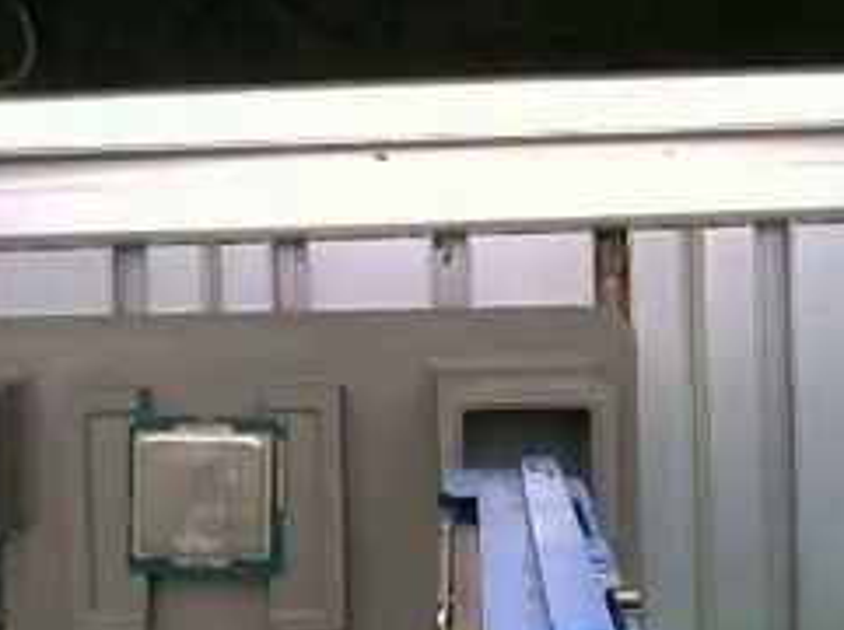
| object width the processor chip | 3.5 centimetres. |
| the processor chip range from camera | 32.5 centimetres. |
